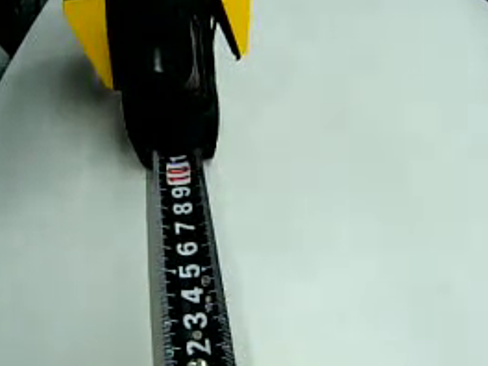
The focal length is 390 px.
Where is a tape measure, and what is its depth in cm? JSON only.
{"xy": [195, 324], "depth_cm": 13.2}
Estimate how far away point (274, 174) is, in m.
0.193
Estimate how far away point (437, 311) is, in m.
0.140
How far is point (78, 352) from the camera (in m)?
0.139
